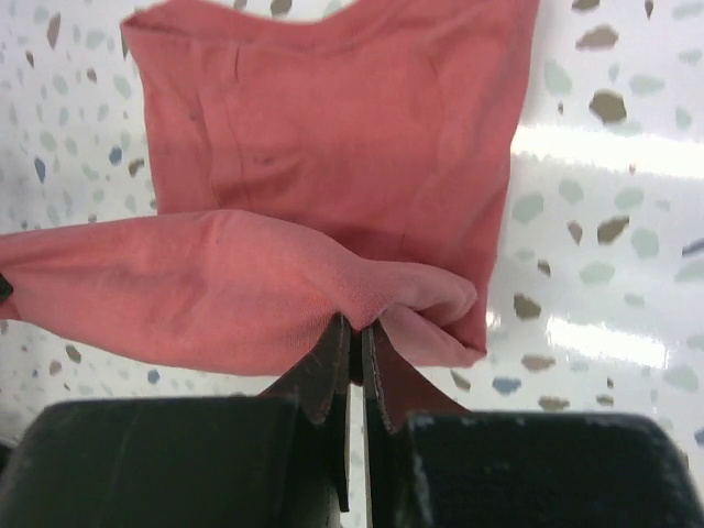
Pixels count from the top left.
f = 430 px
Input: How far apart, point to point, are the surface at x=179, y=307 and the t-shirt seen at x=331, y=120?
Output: Around 17 centimetres, point to point.
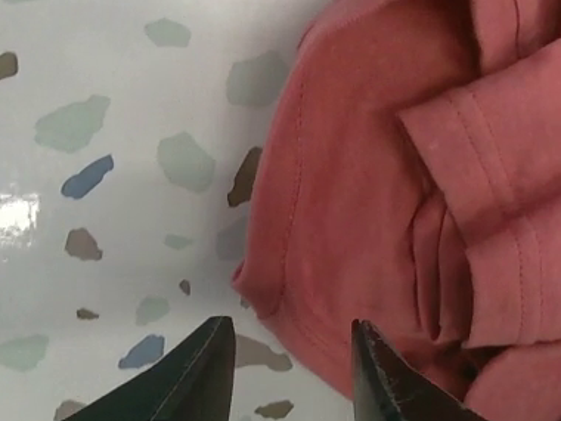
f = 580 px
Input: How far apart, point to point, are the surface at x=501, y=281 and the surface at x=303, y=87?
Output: Around 8 centimetres, point to point.
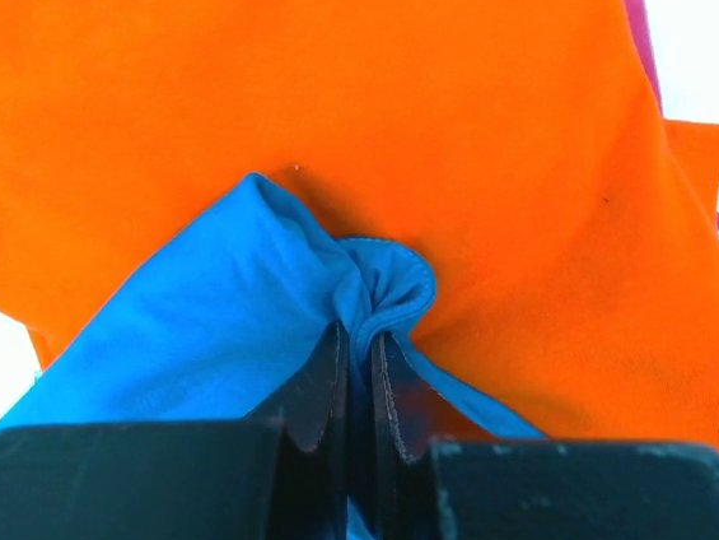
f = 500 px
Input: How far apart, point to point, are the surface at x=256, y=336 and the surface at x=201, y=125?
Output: Around 6 centimetres, point to point.
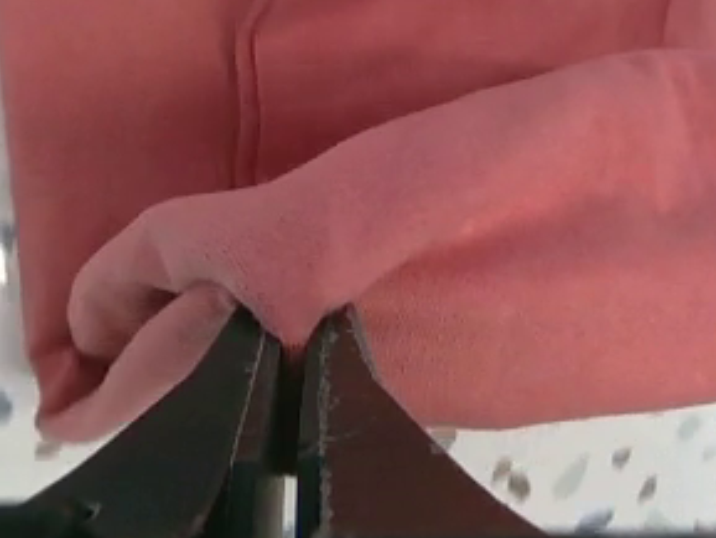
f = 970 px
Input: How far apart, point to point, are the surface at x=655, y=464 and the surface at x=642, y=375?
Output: Around 25 centimetres, point to point.
